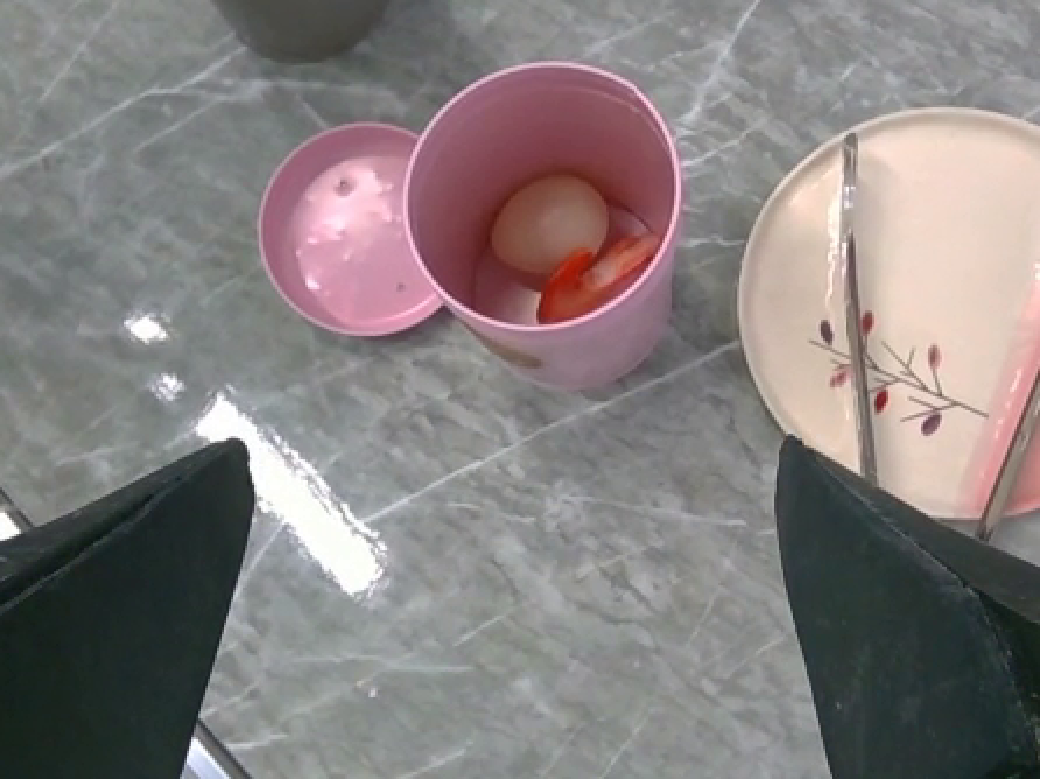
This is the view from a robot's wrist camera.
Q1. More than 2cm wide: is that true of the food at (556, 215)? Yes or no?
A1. Yes

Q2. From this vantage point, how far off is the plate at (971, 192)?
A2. About 47.0cm

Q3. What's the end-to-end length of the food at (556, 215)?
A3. About 6.1cm

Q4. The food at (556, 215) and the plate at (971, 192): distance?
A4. About 21.5cm

